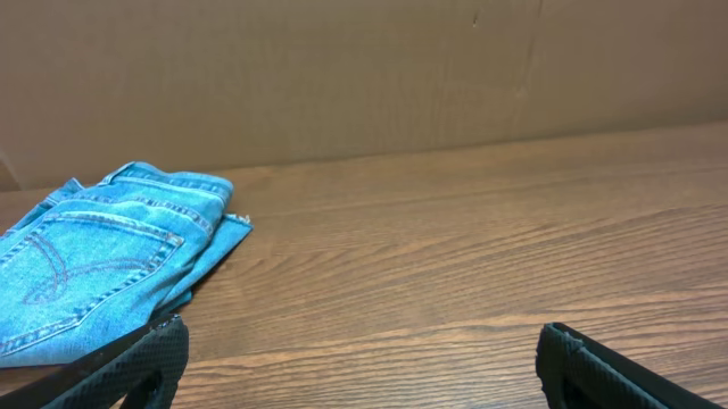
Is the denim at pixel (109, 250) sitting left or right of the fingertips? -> Left.
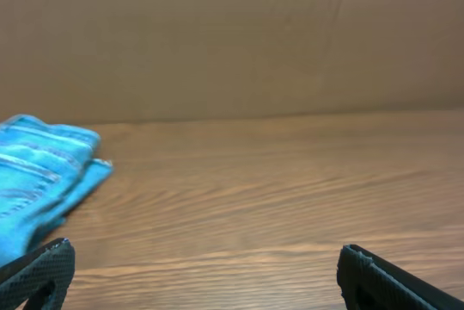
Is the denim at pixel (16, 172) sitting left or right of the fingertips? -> Left.
